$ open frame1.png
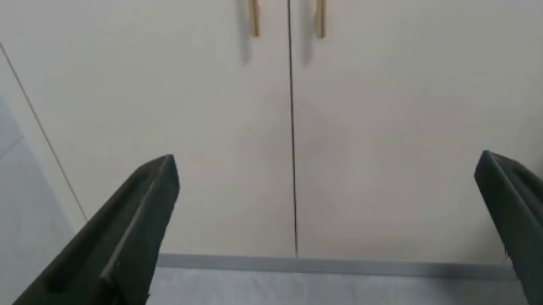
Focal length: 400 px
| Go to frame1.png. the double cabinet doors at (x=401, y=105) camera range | 58cm. |
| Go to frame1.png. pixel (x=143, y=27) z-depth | 55cm. |
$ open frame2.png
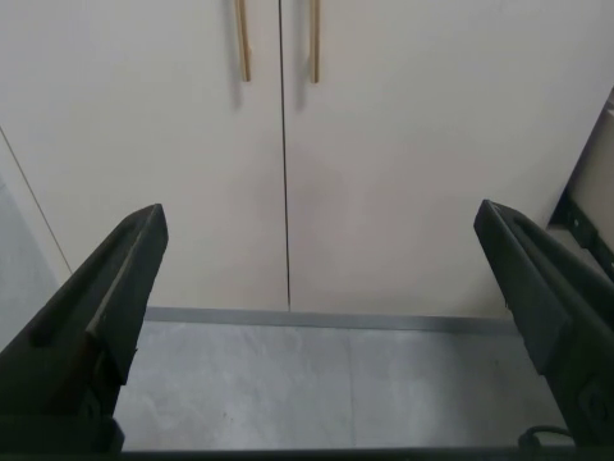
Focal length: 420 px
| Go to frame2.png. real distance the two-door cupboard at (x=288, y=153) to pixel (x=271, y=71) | 12cm. |
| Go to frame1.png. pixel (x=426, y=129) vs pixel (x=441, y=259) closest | Pixel (x=426, y=129). |
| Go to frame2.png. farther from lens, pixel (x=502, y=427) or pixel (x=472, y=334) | Pixel (x=472, y=334). |
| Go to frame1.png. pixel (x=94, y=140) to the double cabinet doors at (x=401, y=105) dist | 48cm. |
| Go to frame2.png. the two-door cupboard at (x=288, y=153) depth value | 59cm. |
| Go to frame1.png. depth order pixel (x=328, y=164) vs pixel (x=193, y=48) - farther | Pixel (x=328, y=164). |
